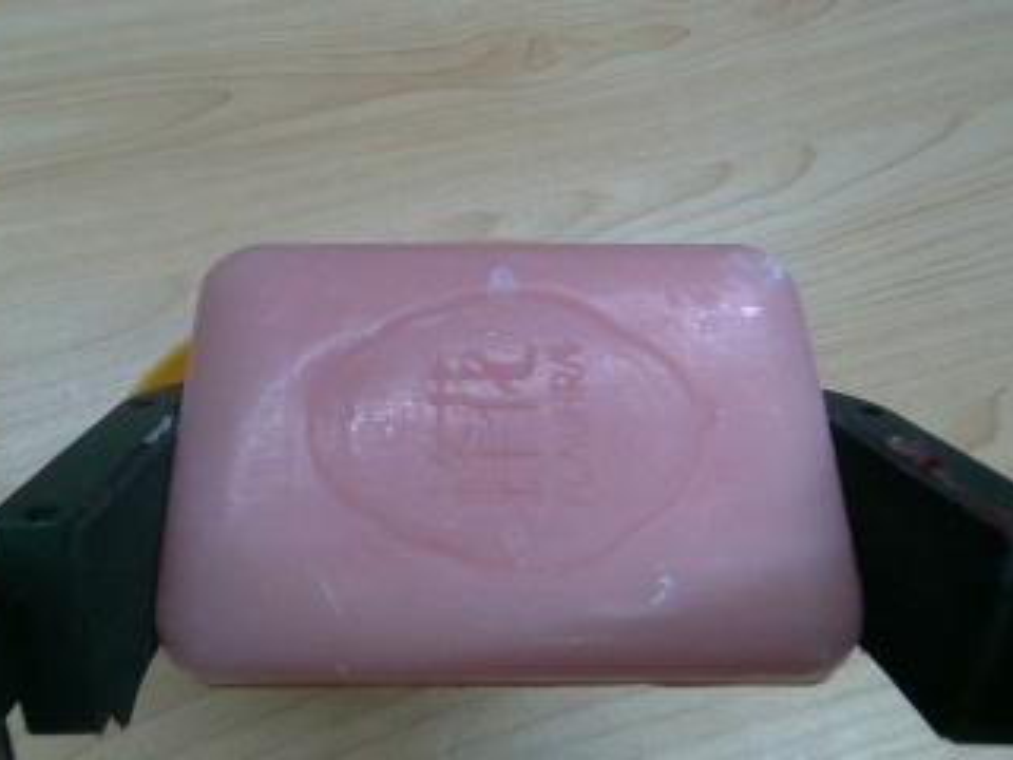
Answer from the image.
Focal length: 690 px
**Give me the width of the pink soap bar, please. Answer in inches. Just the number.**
1.9

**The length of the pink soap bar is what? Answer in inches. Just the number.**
3.0

